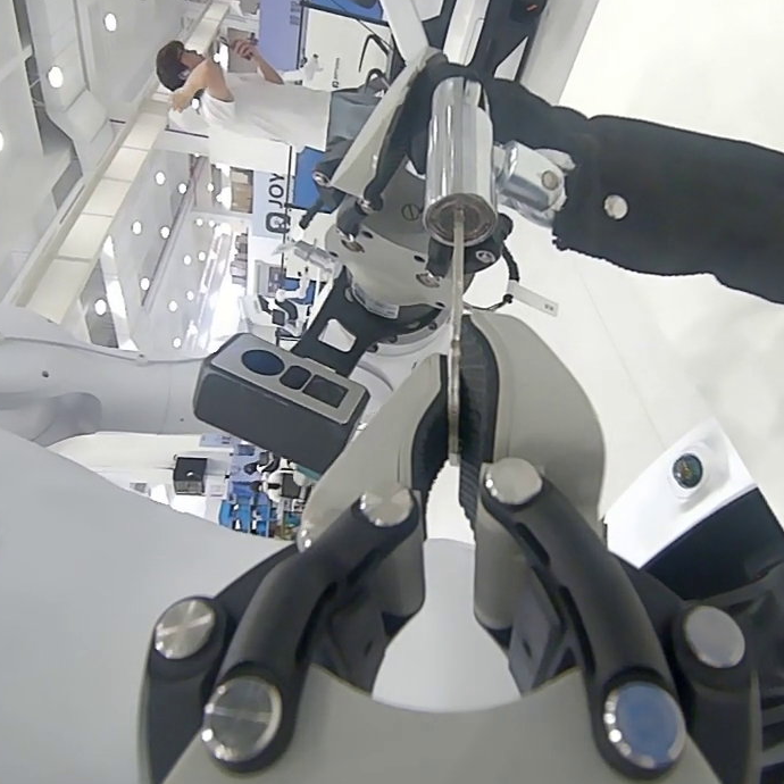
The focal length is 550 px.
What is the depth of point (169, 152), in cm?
578.9
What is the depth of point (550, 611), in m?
0.07
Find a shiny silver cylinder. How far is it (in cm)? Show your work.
Position in the image: (458, 158)
Edge pixels: (427, 159), (492, 163)
Apparent span = √((492 - 427)² + (163 - 159)²) = 65 px
Real span ≈ 1.8 cm
Depth = focal length · real span / apparent span = 550 · 1.8 / 65 = 15.2 cm
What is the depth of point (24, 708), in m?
0.29
